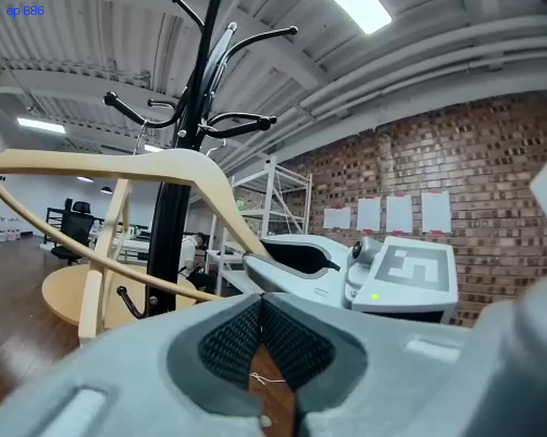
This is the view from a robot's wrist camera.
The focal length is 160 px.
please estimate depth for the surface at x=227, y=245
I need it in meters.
The distance between the lens and the surface at x=227, y=245 is 2.10 m.
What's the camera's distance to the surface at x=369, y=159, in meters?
Seen from the camera, the surface at x=369, y=159 lies at a depth of 1.40 m.
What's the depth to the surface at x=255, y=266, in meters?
Judging by eye, the surface at x=255, y=266 is 0.16 m from the camera.
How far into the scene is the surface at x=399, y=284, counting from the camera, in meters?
Seen from the camera, the surface at x=399, y=284 lies at a depth of 0.10 m.
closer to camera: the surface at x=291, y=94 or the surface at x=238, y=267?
In this photo, of the surface at x=291, y=94 and the surface at x=238, y=267, the one closer to the camera is the surface at x=291, y=94.
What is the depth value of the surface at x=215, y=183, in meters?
The depth of the surface at x=215, y=183 is 0.18 m.
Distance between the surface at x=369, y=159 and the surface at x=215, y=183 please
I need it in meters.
As the crow flies, the surface at x=369, y=159 to the surface at x=215, y=183 is 1.65 m.
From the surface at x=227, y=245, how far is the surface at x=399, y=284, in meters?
The straight-line distance between the surface at x=227, y=245 and the surface at x=399, y=284 is 2.14 m.
